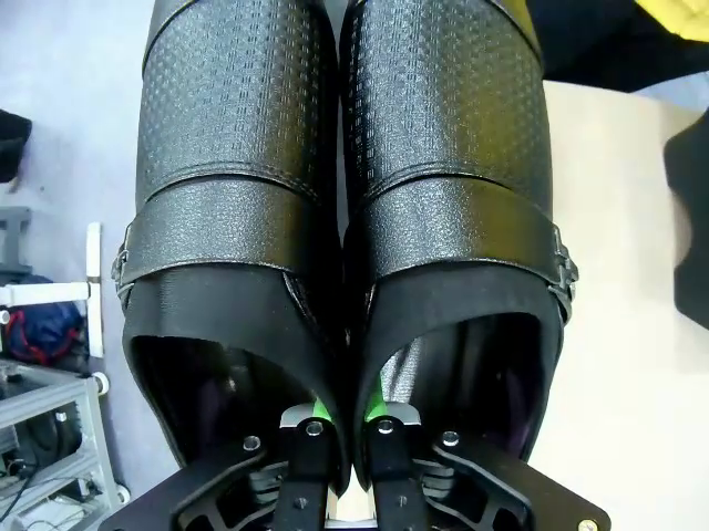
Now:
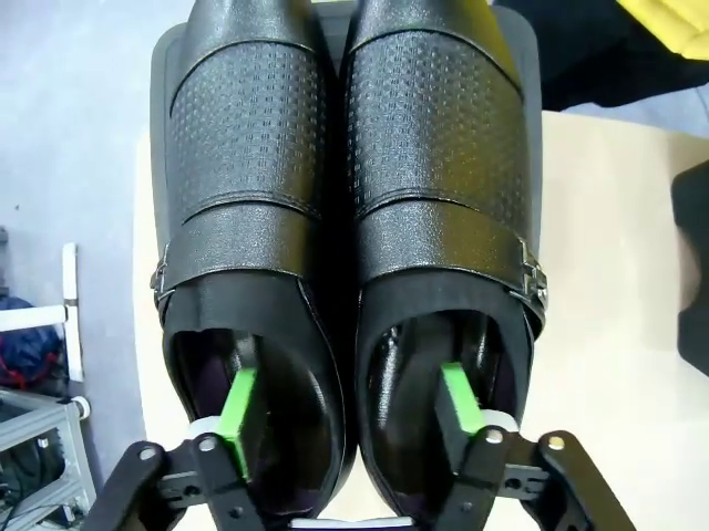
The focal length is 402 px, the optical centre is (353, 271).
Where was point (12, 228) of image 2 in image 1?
[37, 209]
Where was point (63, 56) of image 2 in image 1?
[89, 44]
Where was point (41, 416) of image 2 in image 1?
[60, 389]
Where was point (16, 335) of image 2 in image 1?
[37, 311]
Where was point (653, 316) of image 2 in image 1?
[648, 269]
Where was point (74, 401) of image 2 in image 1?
[94, 376]
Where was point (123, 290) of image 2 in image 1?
hidden
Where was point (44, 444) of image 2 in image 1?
[62, 418]
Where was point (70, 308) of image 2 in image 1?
[93, 285]
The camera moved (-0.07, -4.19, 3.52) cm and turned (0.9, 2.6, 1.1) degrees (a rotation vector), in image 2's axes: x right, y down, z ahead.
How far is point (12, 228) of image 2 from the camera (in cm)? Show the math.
Match in image 1: (37, 209)
Lens distortion: too large to triangulate
Depth by eye ≈ 128.1 cm
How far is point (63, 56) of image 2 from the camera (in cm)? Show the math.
Match in image 1: (89, 44)
Lens distortion: too large to triangulate
Depth by eye ≈ 127.9 cm
